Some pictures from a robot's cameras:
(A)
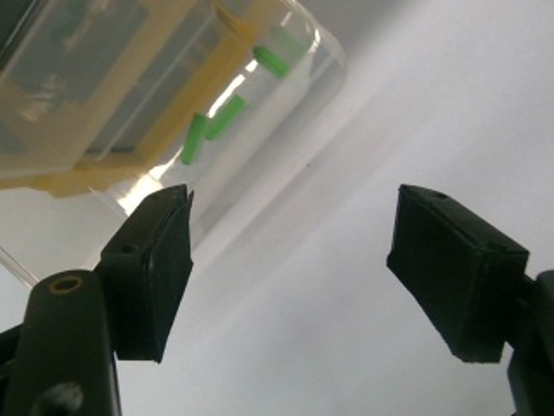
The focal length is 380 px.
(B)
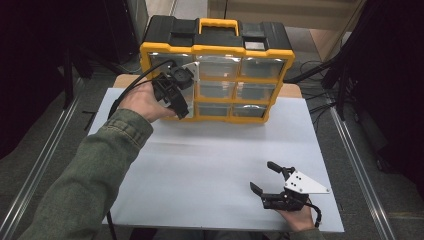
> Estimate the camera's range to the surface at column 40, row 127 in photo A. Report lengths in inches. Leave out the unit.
5.8
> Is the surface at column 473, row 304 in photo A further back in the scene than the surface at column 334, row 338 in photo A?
No.
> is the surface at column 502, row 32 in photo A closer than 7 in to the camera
No.
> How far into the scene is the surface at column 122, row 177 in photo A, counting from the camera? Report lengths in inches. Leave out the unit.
10.6
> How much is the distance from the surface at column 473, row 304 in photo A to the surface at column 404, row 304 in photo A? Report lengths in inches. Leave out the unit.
9.6
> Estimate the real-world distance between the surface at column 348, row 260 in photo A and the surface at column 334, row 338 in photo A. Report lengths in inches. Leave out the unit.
2.7
